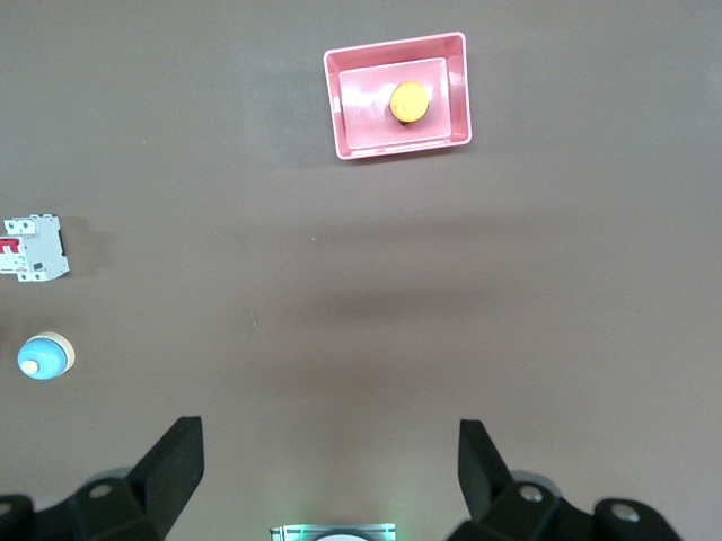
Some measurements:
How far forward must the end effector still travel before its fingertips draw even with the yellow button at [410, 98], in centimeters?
29.7
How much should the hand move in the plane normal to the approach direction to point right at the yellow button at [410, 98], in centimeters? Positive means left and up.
[-6.0, 20.1]
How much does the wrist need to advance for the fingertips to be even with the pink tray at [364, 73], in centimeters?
37.3
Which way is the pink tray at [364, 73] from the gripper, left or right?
right
